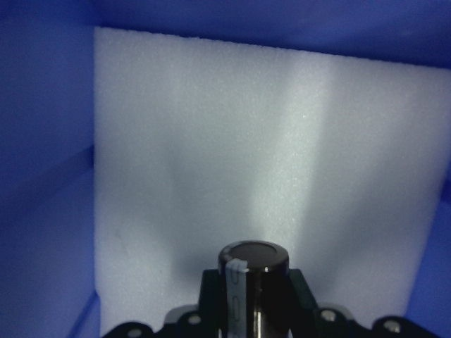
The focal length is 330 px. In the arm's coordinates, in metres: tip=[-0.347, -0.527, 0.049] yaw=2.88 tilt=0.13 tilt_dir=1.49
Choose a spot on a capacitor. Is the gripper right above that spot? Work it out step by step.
Capacitor: at (254, 258)
Going straight down, the gripper lands at: (246, 255)
Offset right in the picture ≈ 0.000 m
Offset up in the picture ≈ 0.027 m
Picture right, in the arm's axes = (cos(yaw), sin(yaw)) = (cos(2.88), sin(2.88)) = (-0.966, 0.259)
Picture up, in the arm's axes = (-sin(yaw), cos(yaw)) = (-0.259, -0.966)
Move = offset right × picture right + offset up × picture up = 0.000 × (-0.966, 0.259) + 0.027 × (-0.259, -0.966) = (-0.007, -0.026) m
Goal = tip + move = (-0.347, -0.527) + (-0.007, -0.026) = (-0.354, -0.553) m
Length of the move = √((-0.007)² + (-0.026)²) = 0.027 m
Lined up (within 0.02 m)? 0.027 ≥ 0.02, so no
